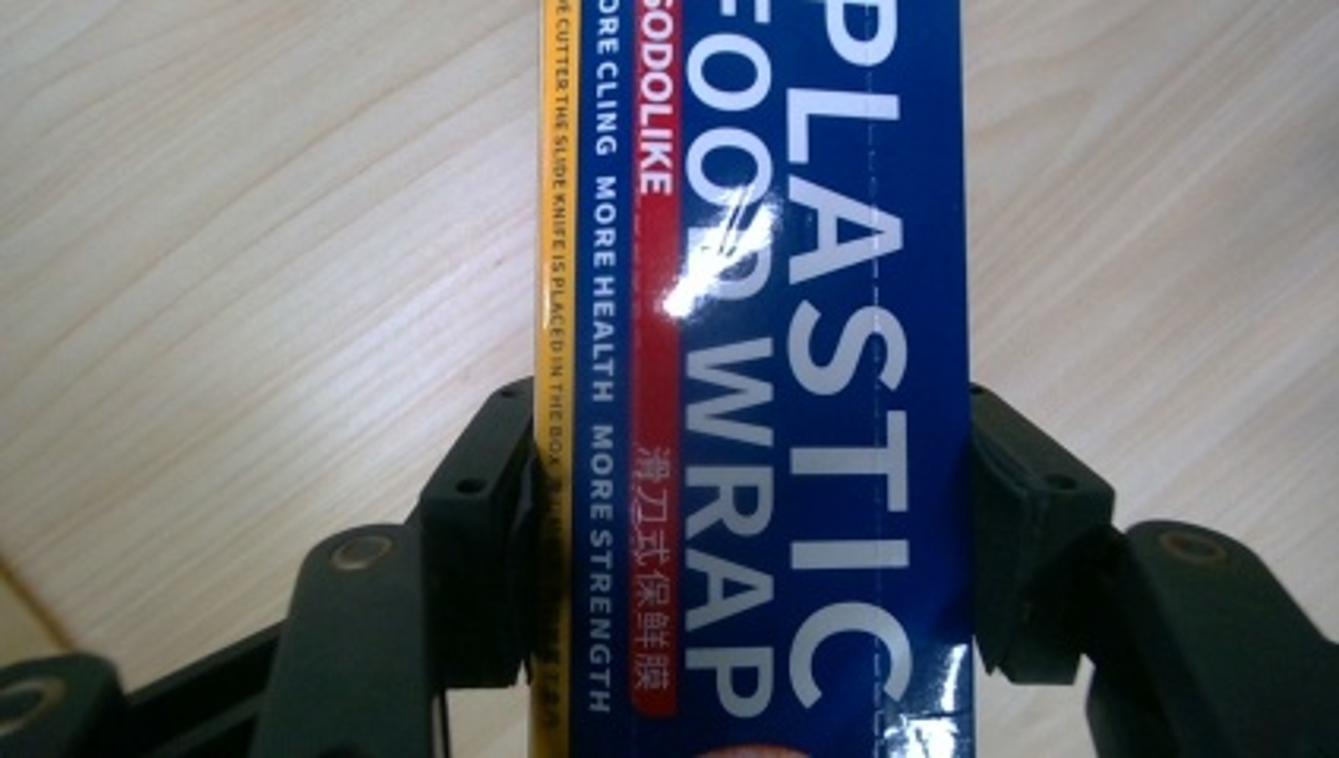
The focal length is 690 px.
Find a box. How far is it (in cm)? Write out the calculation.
Pixel: (750, 371)
Edge pixels: (538, 379), (964, 379)
Span in pixels = 964 - 538 = 426 px
Physical span ~ 5.3 cm
Depth = focal length * physical span / span in pixels = 690 * 5.3 / 426 = 8.6 cm
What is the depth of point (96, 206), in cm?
19.8
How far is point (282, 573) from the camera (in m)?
0.212
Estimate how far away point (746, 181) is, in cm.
8.6
